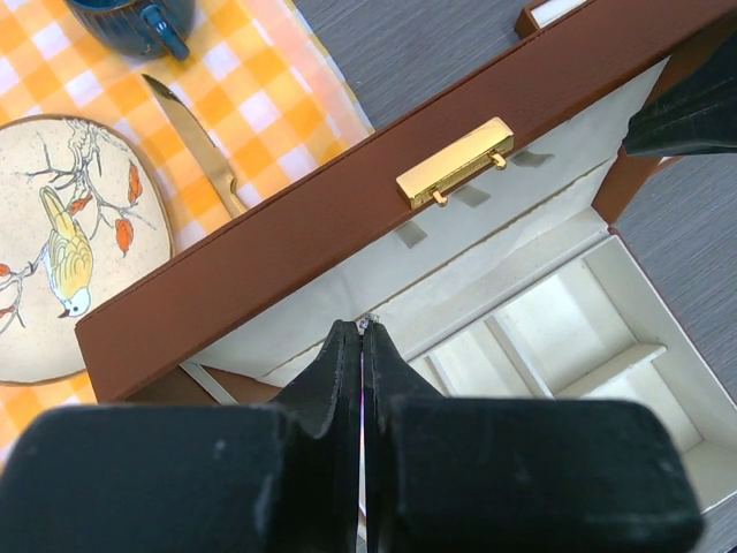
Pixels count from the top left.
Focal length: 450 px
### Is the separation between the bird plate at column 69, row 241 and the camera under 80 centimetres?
Yes

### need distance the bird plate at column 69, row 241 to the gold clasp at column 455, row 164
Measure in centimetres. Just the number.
33.8

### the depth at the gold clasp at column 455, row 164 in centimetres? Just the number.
11.6

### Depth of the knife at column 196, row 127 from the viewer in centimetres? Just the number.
35.4

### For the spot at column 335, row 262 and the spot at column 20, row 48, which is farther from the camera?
spot at column 20, row 48

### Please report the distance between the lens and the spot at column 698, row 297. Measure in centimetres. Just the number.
33.2

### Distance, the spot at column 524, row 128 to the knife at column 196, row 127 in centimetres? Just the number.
30.3

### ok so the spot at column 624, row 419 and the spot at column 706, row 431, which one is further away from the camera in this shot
spot at column 706, row 431

